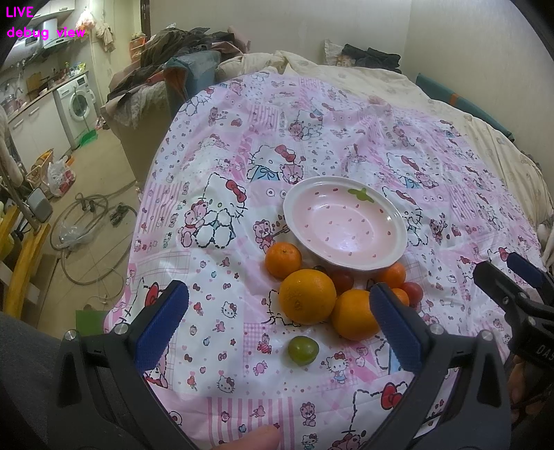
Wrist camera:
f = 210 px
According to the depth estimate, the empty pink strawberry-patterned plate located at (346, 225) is 0.329 meters from the camera.
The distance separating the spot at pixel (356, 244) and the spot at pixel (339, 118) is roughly 0.411 meters.
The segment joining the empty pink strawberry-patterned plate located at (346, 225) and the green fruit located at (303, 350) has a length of 0.208 meters.
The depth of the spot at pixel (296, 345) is 0.188 meters.
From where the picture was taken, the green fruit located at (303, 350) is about 0.183 meters away.
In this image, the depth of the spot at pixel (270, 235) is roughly 0.292 meters.
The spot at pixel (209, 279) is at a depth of 0.235 meters.
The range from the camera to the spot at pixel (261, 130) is 0.491 meters.
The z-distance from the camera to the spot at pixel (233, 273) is 0.249 meters.
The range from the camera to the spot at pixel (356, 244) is 0.303 meters.
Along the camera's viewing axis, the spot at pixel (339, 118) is 0.541 meters out.
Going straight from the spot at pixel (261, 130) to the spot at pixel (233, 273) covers 0.377 meters.
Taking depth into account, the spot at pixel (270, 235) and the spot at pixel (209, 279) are 0.103 meters apart.
